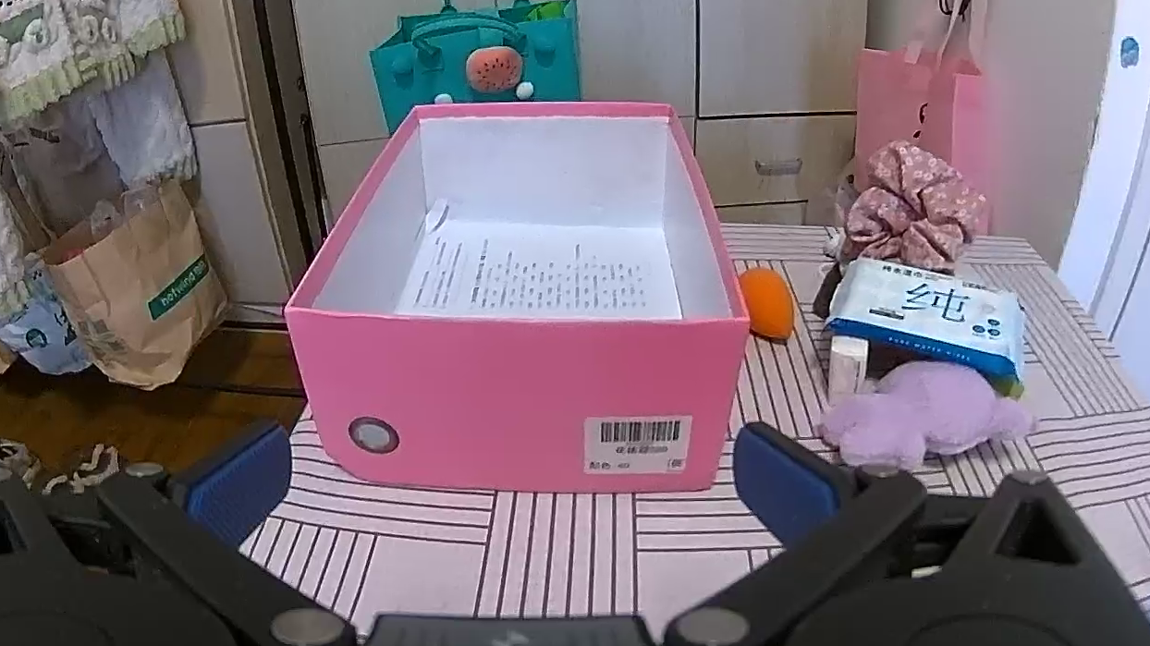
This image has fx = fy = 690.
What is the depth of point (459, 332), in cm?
28.7
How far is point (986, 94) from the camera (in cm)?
77.7
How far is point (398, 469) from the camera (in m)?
0.34
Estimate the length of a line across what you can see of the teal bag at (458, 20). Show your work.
Actual size ≈ 29.1 cm
Opposite edges: (395, 31), (575, 1)
Size in the image = sqrt((575 - 395)^2 + (31 - 1)^2) = 182 px
